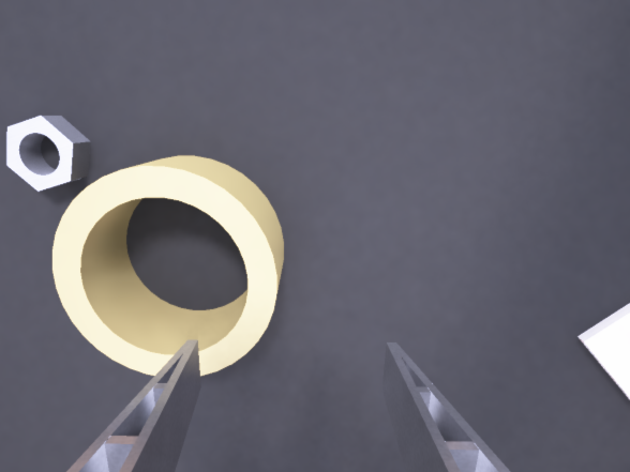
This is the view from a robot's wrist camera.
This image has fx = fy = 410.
left-right and up-down from the gripper's centerline to the nut:
left by 133mm and up by 54mm
TCP to the nut along tool axis:
103mm
the roll of tape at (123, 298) forward distance from tips along the gripper's axis:
86mm
end effector approach offset of the point at (552, 280):
100mm
forward distance from fingertips along the gripper's axis to the point at (39, 293):
112mm
